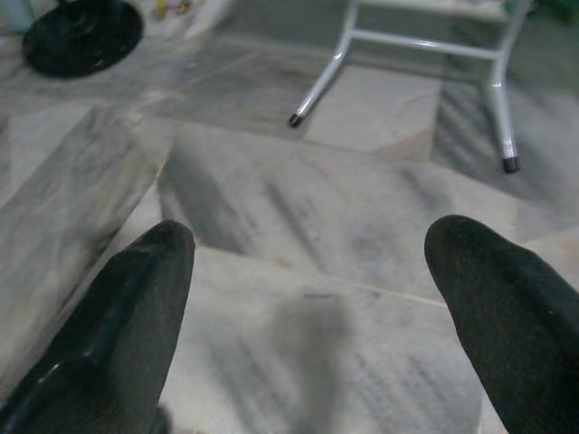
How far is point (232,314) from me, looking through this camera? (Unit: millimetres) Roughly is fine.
695 millimetres.

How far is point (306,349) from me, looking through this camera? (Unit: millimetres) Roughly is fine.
659 millimetres.

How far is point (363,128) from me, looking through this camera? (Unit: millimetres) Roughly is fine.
883 millimetres.

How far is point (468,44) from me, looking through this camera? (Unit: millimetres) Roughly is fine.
976 millimetres.

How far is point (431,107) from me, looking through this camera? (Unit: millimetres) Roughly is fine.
898 millimetres.

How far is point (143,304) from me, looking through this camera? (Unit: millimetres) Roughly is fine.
66 millimetres.

